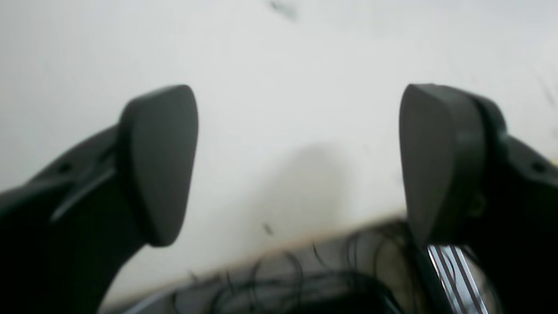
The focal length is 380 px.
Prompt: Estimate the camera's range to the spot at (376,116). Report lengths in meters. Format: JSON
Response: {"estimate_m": 0.135}

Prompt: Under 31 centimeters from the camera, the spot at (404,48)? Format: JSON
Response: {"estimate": true}

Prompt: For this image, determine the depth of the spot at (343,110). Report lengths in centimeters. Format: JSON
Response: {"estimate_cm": 13.7}

